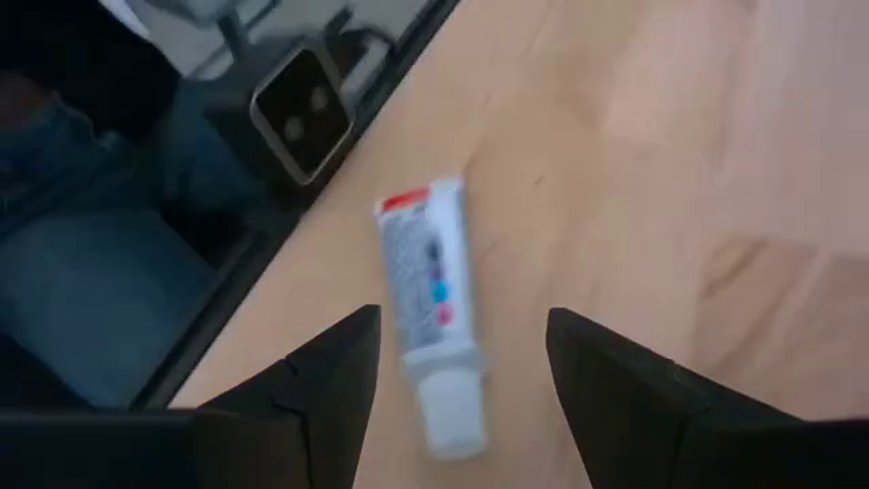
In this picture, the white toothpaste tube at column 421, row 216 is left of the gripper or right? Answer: left
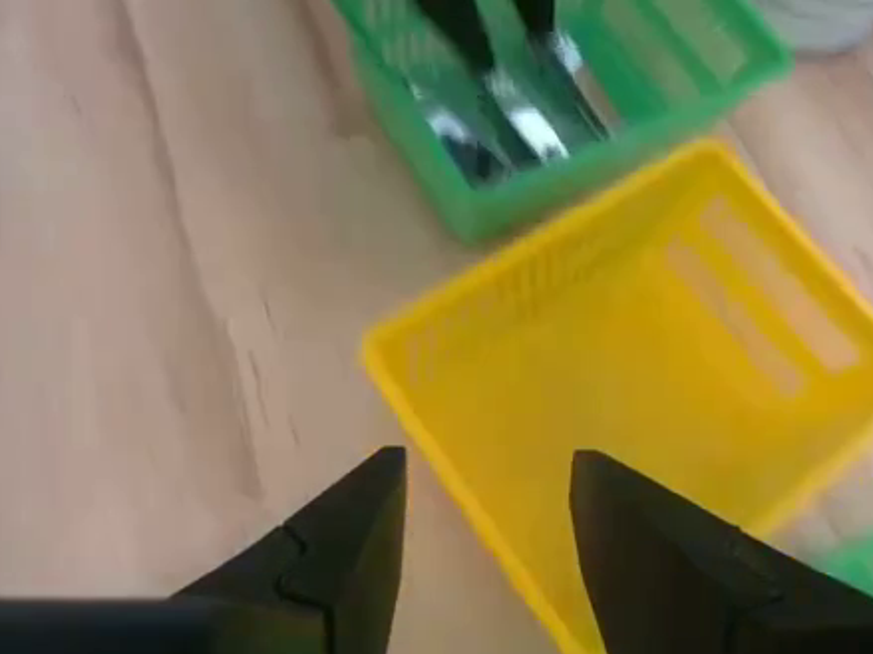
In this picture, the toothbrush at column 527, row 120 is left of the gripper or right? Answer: right
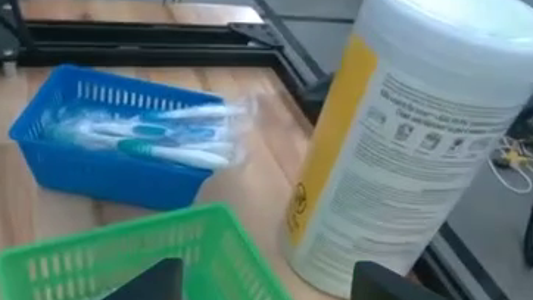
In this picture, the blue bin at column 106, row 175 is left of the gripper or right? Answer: left
